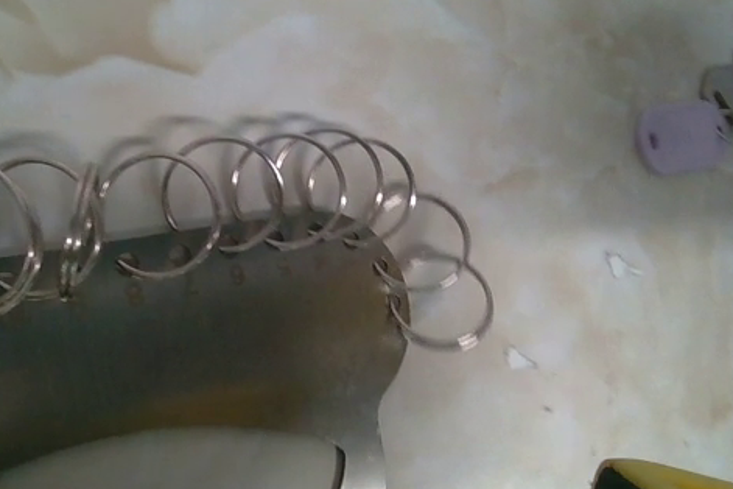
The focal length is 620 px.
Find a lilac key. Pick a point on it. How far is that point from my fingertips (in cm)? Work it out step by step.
Where the fingertips would meet: at (284, 485), depth ≈ 9.4 cm
Lilac key: at (679, 136), depth ≈ 19.9 cm
Ahead = object depth − fingertip depth = 19.9 − 9.4 = 10.5 cm
Right of the fingertips ≈ 13.1 cm
Down from the fingertips ≈ -7.6 cm
Total distance = √(ahead² + right² + down²) = √(10.5² + 13.1² + (-7.6)²) = 18.4 cm
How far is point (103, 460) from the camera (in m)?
0.105
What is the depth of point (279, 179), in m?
0.128
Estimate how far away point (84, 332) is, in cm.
10.6
